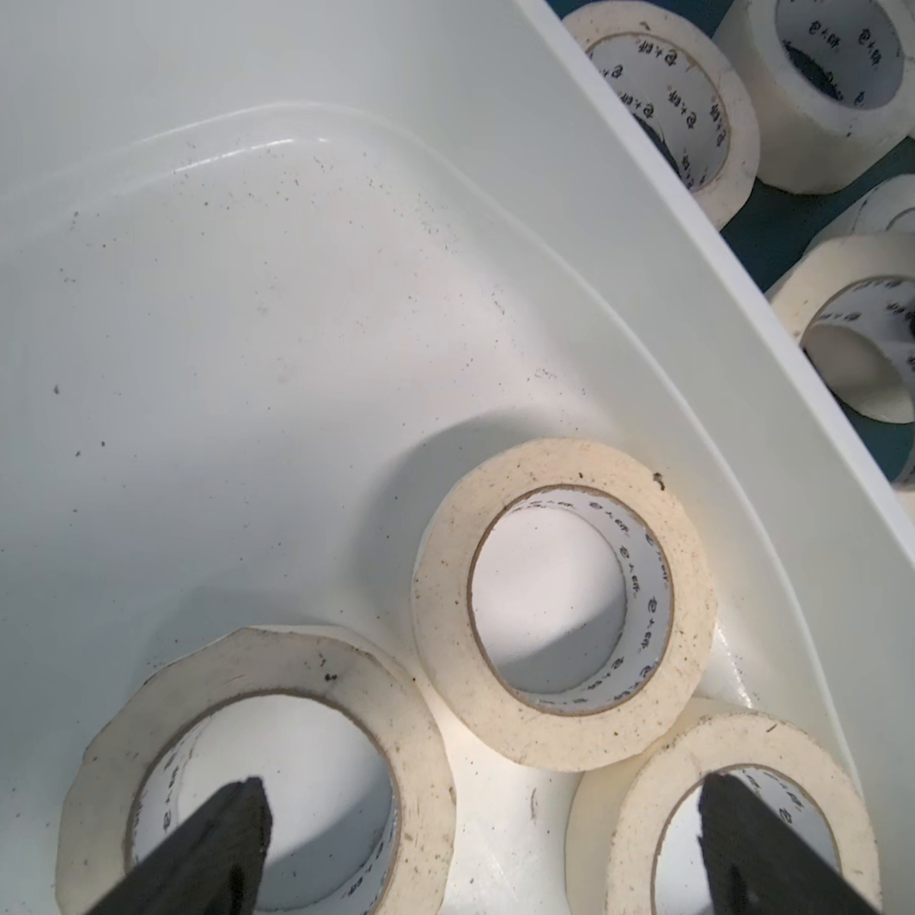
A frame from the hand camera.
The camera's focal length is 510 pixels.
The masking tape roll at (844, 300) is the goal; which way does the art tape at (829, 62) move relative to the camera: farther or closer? Closer
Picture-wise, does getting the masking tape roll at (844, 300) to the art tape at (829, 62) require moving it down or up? Up
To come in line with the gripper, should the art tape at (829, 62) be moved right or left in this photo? Left
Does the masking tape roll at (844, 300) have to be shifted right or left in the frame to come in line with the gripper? Left
